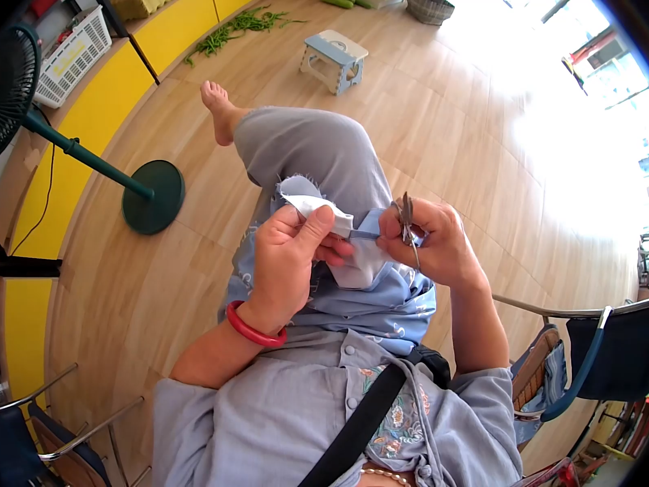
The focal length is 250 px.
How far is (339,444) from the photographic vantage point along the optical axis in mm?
165

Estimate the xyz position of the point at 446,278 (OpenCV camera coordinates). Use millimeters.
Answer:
(118, 32, 217)

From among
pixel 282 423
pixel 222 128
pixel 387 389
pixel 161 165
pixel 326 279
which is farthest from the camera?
pixel 161 165

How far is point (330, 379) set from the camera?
0.23m

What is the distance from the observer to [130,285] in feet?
2.48

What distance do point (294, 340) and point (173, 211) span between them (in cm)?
77.7

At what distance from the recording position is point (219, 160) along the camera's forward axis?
84.0cm

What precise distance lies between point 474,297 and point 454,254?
0.235ft

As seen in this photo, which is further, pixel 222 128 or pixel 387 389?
pixel 222 128

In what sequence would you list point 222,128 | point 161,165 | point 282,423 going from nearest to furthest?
point 282,423 → point 222,128 → point 161,165

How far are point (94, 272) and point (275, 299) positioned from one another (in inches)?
42.59

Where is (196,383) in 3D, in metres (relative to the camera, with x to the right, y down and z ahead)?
(-0.155, 0.169, 0.238)

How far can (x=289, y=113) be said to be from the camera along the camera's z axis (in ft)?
1.03

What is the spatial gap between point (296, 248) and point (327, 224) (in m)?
0.04

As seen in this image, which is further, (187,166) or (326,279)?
(187,166)

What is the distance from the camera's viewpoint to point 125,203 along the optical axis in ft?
2.50

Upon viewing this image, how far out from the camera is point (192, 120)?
2.857 feet

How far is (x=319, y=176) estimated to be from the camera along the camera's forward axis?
28.2 cm

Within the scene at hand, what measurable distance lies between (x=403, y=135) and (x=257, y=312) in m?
1.03

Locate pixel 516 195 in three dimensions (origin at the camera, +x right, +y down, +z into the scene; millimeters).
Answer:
(1070, -284, 1057)

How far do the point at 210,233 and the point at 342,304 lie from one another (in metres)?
0.69

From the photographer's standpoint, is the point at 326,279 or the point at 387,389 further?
the point at 326,279

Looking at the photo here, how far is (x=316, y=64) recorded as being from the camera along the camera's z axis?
949 mm
